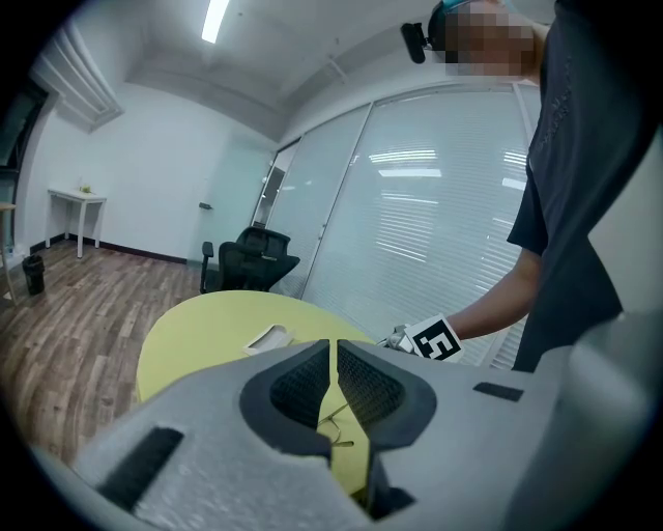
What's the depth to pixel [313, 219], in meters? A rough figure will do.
1.21 m
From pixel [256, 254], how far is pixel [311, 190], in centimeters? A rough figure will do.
82 cm
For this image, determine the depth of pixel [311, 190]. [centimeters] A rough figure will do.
132 cm
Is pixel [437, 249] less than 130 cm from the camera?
yep
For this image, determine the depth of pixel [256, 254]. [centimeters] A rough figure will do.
81 cm
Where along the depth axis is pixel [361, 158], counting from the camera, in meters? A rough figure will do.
0.98 m
